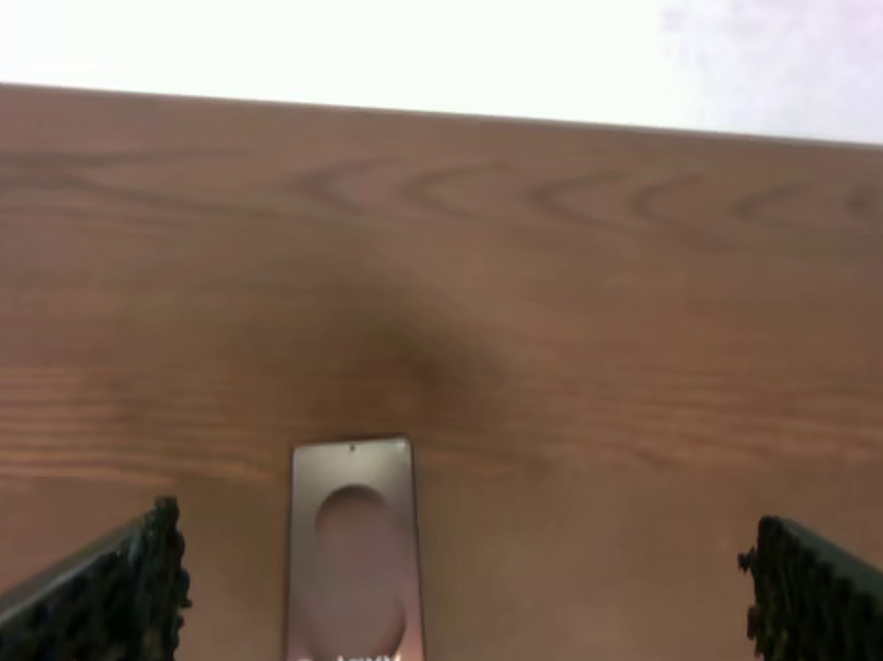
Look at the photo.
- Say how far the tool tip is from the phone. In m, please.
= 0.292
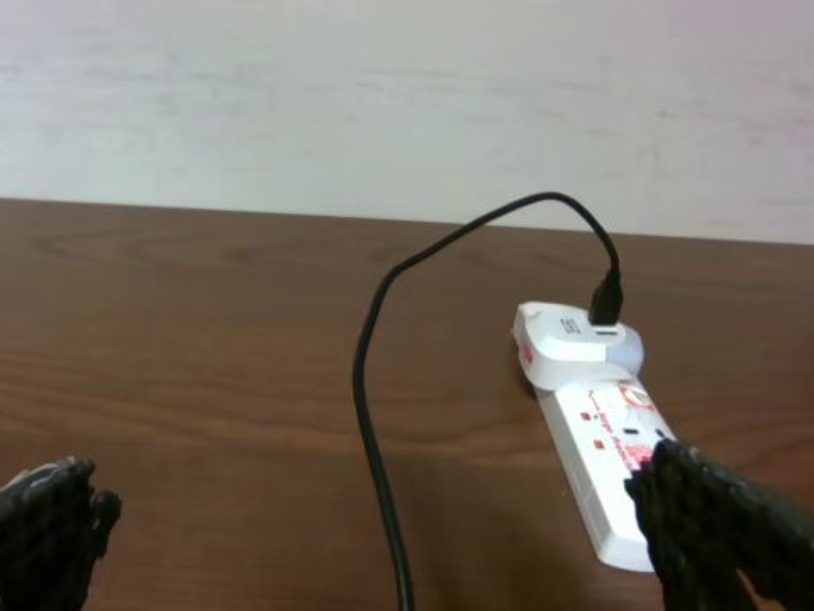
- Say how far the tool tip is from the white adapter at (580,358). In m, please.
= 0.294
